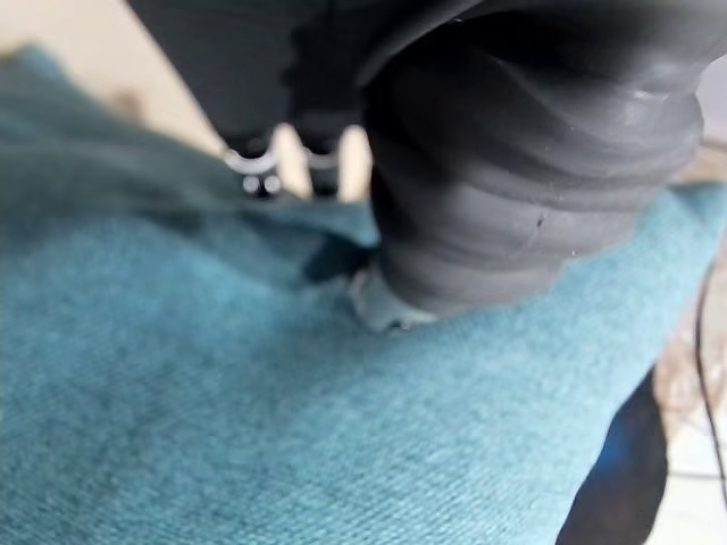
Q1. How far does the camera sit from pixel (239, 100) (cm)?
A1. About 8.2 cm.

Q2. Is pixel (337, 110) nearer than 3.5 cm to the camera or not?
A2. No.

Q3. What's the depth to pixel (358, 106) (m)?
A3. About 0.077 m.

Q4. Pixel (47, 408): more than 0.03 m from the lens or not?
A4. Yes.

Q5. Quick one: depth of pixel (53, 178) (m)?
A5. About 0.098 m.

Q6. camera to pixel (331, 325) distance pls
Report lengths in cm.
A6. About 8.7 cm.

